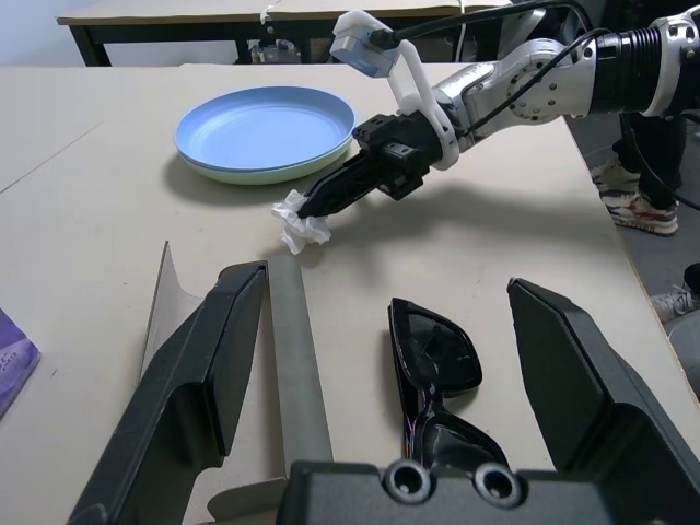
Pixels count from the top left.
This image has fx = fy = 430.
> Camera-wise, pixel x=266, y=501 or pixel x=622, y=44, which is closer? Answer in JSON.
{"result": "pixel x=266, y=501"}
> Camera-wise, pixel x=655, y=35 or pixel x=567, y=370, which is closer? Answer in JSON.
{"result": "pixel x=567, y=370"}
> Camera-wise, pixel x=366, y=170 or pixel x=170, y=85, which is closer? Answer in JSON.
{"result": "pixel x=366, y=170"}
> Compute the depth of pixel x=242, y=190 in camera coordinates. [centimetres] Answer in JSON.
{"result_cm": 42.0}
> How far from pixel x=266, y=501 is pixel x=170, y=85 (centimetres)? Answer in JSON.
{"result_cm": 64.4}
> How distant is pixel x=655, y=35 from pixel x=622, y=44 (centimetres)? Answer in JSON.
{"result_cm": 1.9}
